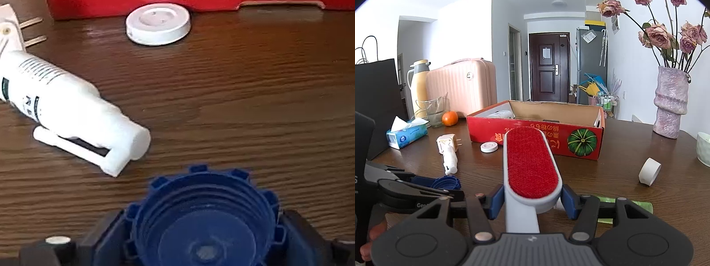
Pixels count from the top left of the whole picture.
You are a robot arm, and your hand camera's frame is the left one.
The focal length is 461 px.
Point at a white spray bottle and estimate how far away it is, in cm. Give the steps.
Pixel: (68, 107)
Edge pixels: (51, 146), (85, 80)
Size in the image = √((85 − 51)² + (146 − 80)²) = 74 px
True size ≈ 3.4 cm
Distance from the camera = focal length × true size ÷ size in the image = 461 × 3.4 ÷ 74 = 21.2 cm
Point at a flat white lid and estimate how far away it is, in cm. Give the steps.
Pixel: (158, 22)
Edge pixels: (125, 26), (191, 23)
Size in the image = √((191 − 125)² + (26 − 23)²) = 66 px
True size ≈ 4.1 cm
Distance from the camera = focal length × true size ÷ size in the image = 461 × 4.1 ÷ 66 = 28.6 cm
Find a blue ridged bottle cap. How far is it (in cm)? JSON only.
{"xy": [203, 246], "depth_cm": 14.7}
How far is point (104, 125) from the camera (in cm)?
19.1
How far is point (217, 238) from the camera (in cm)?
14.8
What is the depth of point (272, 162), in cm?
19.9
